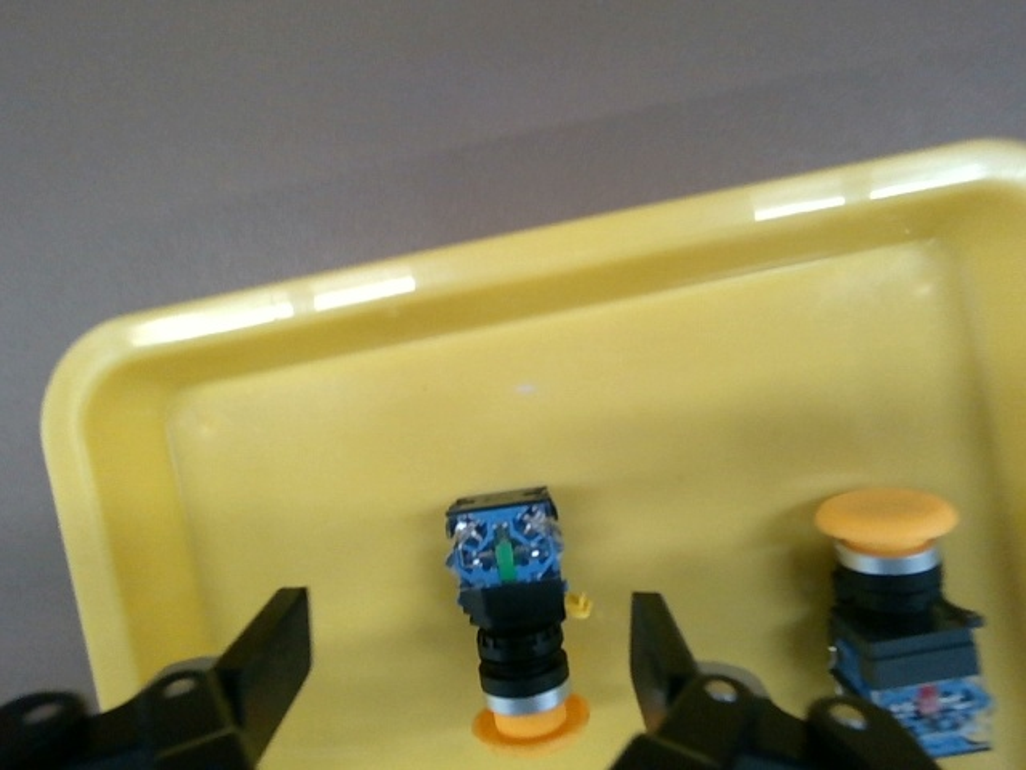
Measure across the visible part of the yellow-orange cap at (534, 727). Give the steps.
Physical size ≈ 3.5 cm
Opposite edges: (477, 737), (587, 719)
Size in pixels = √((587 − 477)² + (737 − 719)²) = 111 px
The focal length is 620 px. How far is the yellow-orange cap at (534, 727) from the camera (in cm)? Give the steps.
Depth = focal length × physical size ÷ size in pixels = 620 × 3.5 ÷ 111 = 19.5 cm
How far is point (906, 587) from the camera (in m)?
0.190
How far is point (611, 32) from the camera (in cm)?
21.6
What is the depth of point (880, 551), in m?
0.192
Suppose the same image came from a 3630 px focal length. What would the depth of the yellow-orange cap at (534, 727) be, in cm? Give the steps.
Depth = focal length × physical size ÷ size in pixels = 3630 × 3.5 ÷ 111 = 114.5 cm
